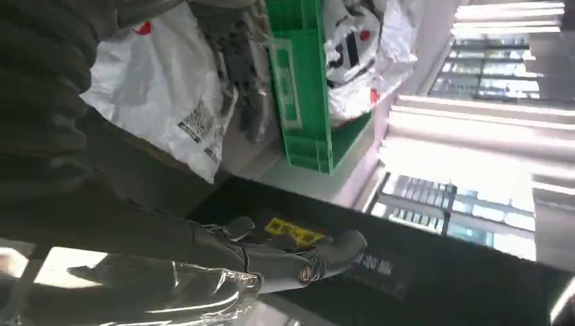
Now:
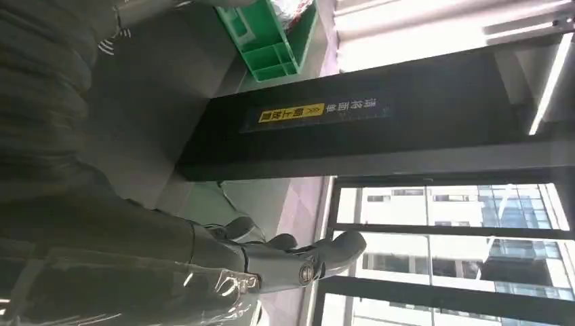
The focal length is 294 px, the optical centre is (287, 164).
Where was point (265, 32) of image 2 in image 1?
[313, 125]
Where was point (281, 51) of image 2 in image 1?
[321, 148]
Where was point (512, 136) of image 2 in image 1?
out of view
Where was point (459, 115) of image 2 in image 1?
out of view
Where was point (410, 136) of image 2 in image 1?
out of view
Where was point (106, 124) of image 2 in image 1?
[111, 181]
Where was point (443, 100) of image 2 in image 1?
[467, 310]
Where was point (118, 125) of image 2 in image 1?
[123, 184]
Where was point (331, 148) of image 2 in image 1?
[324, 304]
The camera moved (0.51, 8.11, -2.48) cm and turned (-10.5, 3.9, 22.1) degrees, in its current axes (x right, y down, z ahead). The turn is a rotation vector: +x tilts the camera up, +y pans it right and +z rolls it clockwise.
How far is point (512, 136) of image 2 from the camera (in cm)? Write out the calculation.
Same point in image 1: out of view, so can't triangulate
Estimated depth ≈ 25.4 cm
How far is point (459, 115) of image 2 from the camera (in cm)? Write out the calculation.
Same point in image 1: out of view, so can't triangulate
Estimated depth ≈ 28.7 cm
